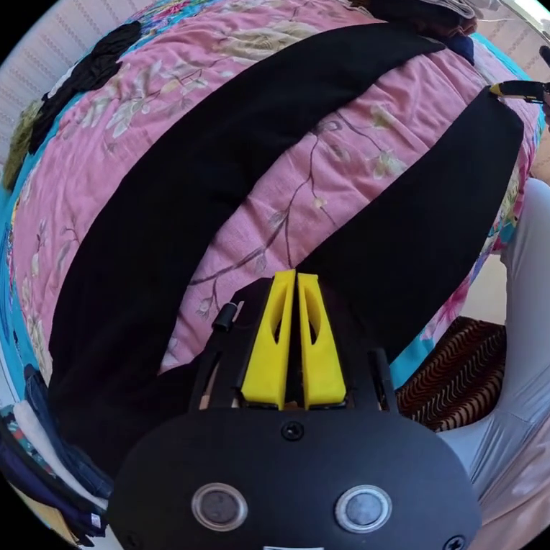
the spot at (422,264) vs the spot at (423,410), which is further away
=> The more distant is the spot at (423,410).
Range to the spot at (230,288) in cm?
=> It's roughly 20.7 centimeters from the lens.
how far between the spot at (230,288) and the spot at (422,264)
In cm, please.
=> Looks like 20.8 centimeters.
How much distance lies between the spot at (184,133) and the spot at (188,268), point to point in cm?
=> Around 17.3 centimeters.
How far is the spot at (423,410) located from the spot at (439,294) in cm?
=> Somewhere around 36.9 centimeters.
